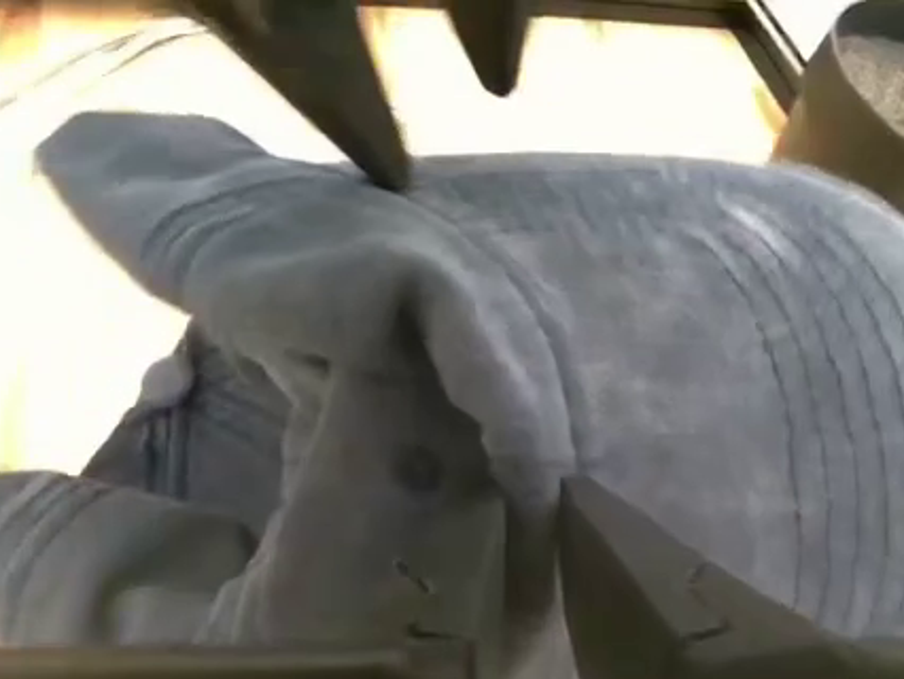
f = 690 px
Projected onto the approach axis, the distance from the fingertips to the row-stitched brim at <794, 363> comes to 2.5 cm.
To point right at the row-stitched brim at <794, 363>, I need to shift 4.9 cm right and 1.5 cm up.
